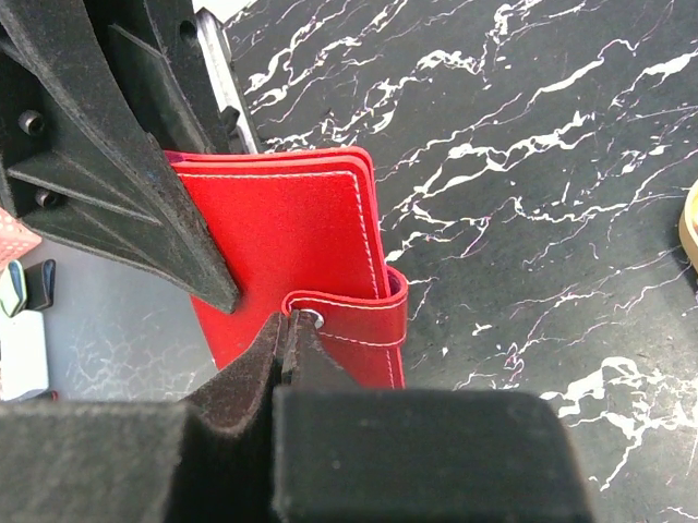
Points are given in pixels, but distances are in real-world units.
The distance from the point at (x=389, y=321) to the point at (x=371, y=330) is 7 millimeters.
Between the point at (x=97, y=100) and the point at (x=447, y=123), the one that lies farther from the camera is the point at (x=447, y=123).
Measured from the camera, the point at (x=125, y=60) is 134 millimeters away.
